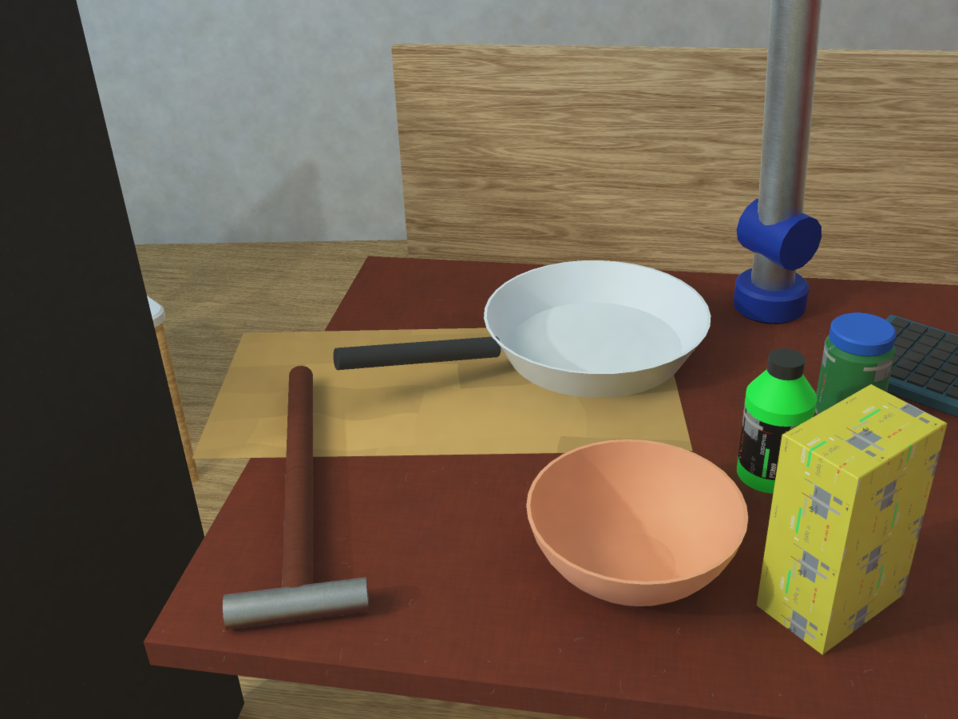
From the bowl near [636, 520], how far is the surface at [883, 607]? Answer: 8.0 inches
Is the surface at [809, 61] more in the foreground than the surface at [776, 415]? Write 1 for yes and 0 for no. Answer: 0
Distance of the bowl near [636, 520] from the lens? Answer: 34.8 inches
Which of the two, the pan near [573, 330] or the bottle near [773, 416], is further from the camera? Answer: The pan
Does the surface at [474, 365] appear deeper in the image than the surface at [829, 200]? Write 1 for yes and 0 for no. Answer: 0
